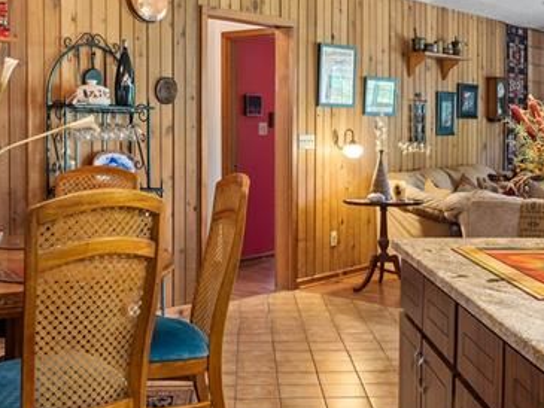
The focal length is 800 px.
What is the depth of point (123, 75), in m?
4.691
